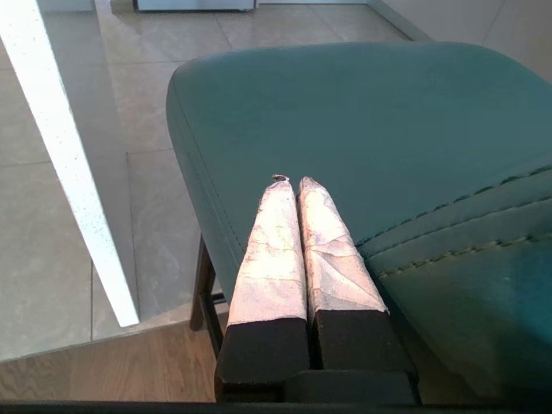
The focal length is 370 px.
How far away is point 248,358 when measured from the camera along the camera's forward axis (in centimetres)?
7.0

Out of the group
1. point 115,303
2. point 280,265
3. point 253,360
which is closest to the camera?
point 253,360

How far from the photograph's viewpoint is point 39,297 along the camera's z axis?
2.752ft

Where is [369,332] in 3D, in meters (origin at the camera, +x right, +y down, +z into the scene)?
(0.018, 0.025, 0.074)

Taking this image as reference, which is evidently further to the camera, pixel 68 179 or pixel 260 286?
pixel 68 179

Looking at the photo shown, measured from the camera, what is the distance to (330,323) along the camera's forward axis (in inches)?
2.99

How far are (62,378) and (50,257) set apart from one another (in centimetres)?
32.2

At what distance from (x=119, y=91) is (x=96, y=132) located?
965 mm

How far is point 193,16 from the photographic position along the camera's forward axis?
2042 millimetres

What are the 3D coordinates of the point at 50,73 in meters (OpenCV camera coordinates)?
(-0.248, -0.147, 0.400)

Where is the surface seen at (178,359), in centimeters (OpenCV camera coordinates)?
(-21.0, 32.9, 78.7)

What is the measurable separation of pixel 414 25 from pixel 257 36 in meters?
0.814

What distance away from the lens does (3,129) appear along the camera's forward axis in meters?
1.229

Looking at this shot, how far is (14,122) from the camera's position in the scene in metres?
1.260

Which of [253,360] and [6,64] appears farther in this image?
[6,64]

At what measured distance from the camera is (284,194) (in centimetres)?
12.0

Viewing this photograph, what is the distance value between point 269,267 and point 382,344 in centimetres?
3.2

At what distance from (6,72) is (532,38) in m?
2.041

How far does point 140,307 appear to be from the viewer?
85.3 cm

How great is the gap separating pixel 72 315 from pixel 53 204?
0.370m

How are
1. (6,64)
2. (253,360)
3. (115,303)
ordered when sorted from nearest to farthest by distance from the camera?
(253,360) → (115,303) → (6,64)

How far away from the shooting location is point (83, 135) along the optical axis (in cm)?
49.5

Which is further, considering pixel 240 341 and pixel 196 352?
pixel 196 352
